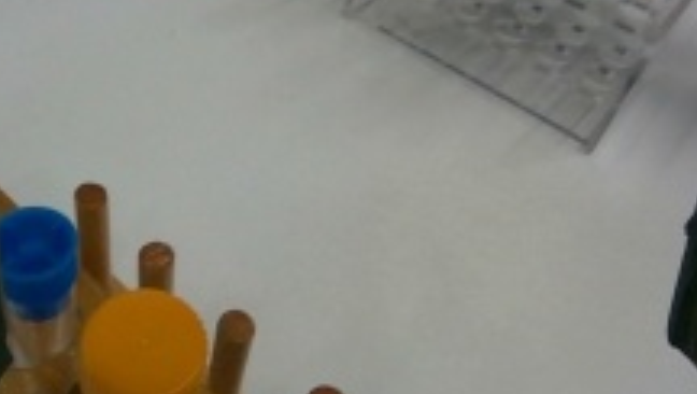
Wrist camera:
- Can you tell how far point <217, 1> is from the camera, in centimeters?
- Approximately 38.8 cm
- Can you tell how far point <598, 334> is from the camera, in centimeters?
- Approximately 28.9 cm
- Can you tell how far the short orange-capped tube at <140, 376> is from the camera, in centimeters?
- Approximately 10.8 cm
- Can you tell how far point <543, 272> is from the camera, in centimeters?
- Approximately 30.4 cm
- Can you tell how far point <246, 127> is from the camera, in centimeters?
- Approximately 32.7 cm
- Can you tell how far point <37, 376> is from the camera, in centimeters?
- Approximately 14.3 cm
